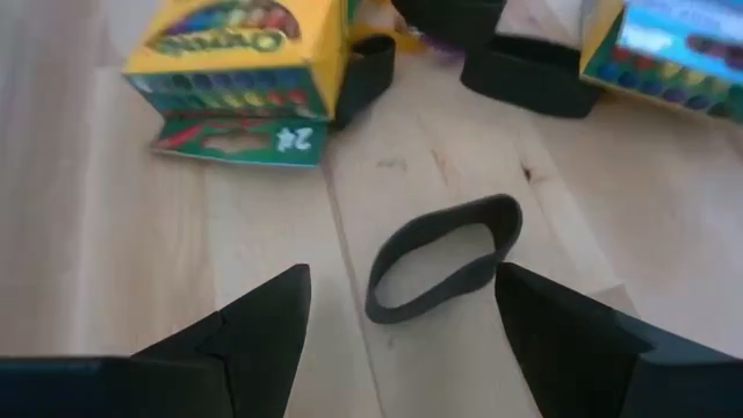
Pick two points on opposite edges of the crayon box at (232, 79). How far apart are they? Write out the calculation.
Physical span ≈ 7.5 cm
Opposite edges: (124, 75), (339, 83)
Span in the image = sqrt((339 - 124)^2 + (83 - 75)^2) = 215 px
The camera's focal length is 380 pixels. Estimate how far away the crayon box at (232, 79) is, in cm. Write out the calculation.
Depth = focal length * physical span / span in the image = 380 * 7.5 / 215 = 13.3 cm
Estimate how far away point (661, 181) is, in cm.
14.7
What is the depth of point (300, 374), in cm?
11.1
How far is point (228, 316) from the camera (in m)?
0.071
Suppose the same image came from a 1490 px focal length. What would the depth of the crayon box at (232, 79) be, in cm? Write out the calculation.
Depth = focal length * physical span / span in the image = 1490 * 7.5 / 215 = 52.0 cm
